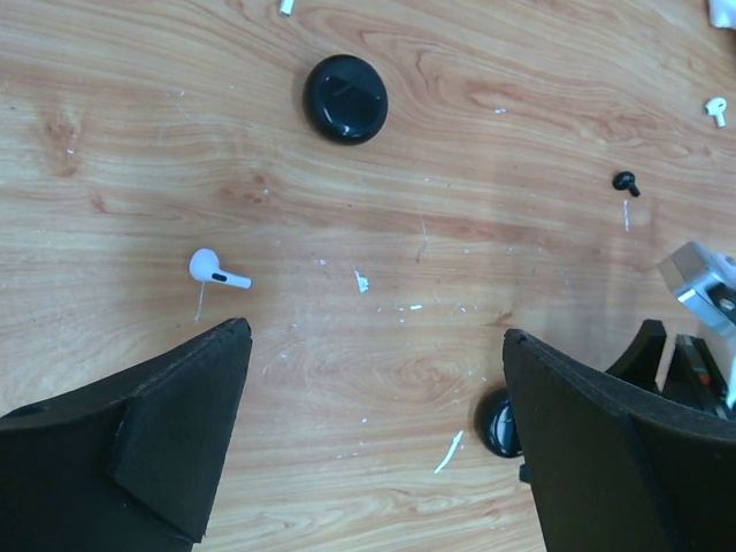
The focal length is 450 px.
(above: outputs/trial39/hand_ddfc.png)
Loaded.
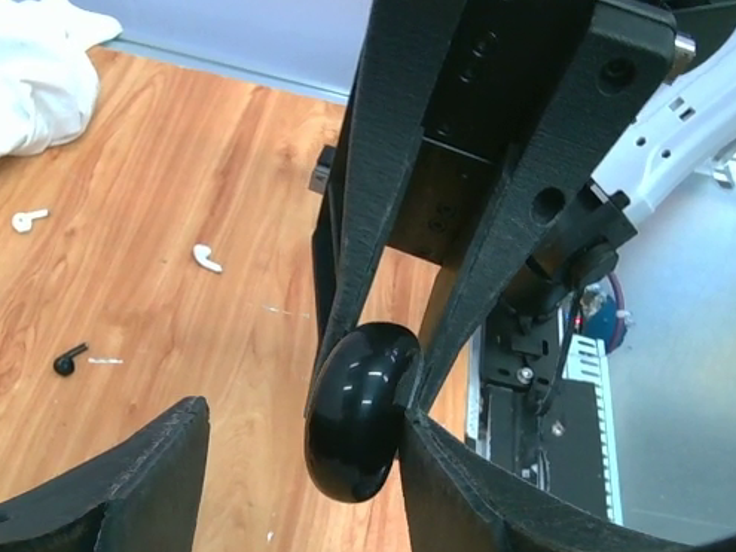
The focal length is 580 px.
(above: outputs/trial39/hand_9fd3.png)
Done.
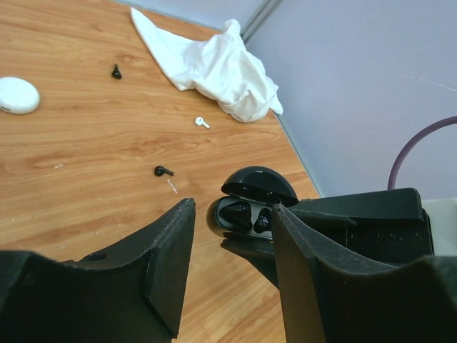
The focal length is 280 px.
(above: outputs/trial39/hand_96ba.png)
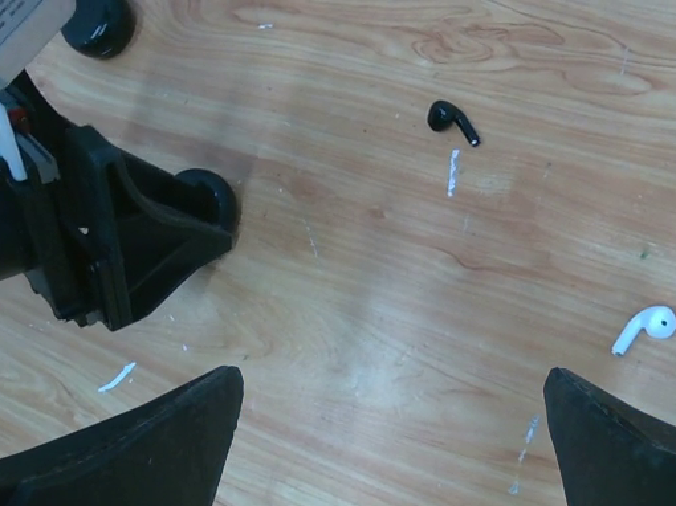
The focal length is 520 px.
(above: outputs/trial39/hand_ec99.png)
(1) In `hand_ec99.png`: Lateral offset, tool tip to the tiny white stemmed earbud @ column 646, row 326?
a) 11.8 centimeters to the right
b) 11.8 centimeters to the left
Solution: a
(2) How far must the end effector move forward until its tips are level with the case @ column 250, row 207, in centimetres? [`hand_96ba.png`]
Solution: 0.7 centimeters
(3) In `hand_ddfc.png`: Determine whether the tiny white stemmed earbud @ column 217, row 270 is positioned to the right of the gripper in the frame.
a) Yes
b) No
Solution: b
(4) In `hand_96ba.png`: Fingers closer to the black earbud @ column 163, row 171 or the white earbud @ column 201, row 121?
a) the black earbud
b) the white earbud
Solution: a
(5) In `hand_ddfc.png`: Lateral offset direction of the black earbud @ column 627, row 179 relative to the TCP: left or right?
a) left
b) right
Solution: b
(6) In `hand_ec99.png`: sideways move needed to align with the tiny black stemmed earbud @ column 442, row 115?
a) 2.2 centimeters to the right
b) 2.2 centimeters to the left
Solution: a
